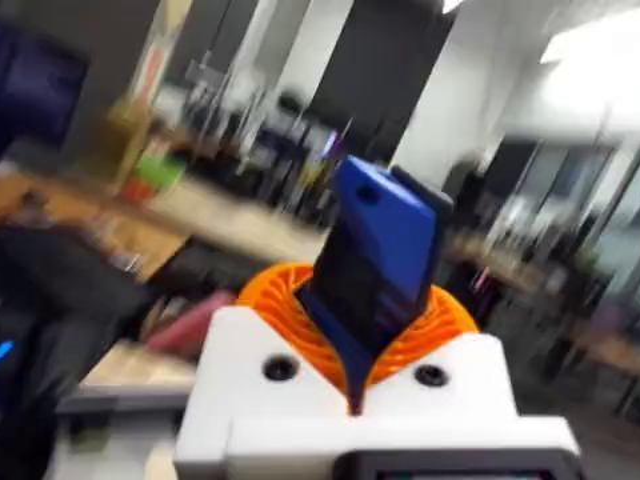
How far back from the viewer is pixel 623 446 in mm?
3238

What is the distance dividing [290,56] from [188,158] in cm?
239.2

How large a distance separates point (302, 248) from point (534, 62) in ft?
16.960

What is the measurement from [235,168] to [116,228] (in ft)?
5.779

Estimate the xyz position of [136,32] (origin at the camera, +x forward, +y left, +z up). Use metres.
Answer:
(3.120, 1.160, 1.318)

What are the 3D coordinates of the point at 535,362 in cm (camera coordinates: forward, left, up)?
(381.2, -170.8, -96.9)

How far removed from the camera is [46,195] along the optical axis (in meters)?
1.850

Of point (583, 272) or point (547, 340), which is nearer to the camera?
point (583, 272)

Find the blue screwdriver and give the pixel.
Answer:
(375, 260)

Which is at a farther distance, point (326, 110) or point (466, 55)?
point (466, 55)

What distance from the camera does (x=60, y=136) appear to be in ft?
6.077

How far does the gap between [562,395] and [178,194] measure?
3173 mm

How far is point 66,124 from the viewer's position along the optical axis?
1844 mm

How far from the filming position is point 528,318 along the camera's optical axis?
12.304 feet

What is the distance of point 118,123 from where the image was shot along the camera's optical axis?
2.416 meters

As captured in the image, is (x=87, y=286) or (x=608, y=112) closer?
(x=87, y=286)

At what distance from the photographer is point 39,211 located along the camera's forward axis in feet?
5.586

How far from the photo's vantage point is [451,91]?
630.7 centimetres
